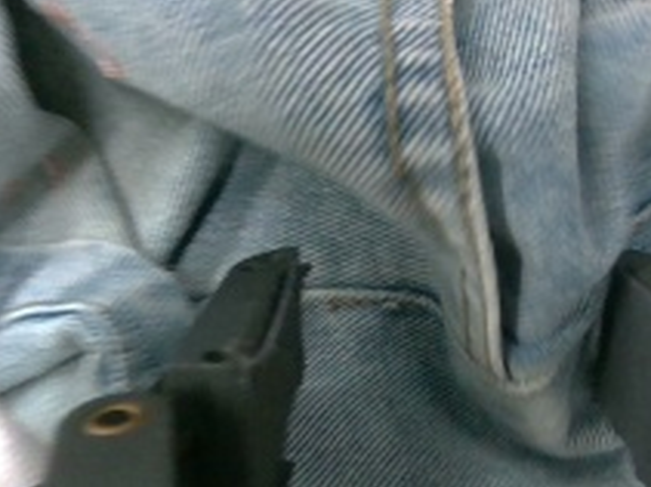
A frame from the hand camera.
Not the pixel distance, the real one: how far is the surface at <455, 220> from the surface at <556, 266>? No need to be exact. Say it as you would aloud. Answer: Fifteen millimetres
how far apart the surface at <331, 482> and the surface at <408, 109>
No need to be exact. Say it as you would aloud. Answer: Fifty-four millimetres
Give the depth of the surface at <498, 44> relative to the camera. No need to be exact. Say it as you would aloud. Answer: Eighty-four millimetres
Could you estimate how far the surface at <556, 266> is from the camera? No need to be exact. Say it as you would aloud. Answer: Eighty-five millimetres
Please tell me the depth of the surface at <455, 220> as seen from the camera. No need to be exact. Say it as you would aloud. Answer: Eighty-four millimetres
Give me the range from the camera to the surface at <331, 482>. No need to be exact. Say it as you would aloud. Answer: Ninety-seven millimetres
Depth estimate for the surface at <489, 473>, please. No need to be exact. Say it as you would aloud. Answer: Ninety-six millimetres
